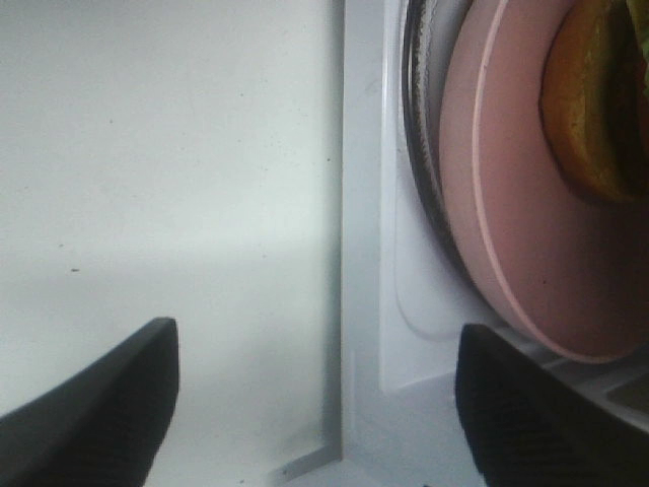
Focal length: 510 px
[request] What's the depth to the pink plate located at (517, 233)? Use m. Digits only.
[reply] 0.226
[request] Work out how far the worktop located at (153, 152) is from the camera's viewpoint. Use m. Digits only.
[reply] 0.178
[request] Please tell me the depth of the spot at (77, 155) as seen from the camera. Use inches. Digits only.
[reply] 6.5
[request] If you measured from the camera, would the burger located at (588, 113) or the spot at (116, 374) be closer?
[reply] spot at (116, 374)
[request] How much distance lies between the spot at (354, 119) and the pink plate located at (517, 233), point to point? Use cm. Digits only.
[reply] 9.0
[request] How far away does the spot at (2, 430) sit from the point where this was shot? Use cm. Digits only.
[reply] 7.0
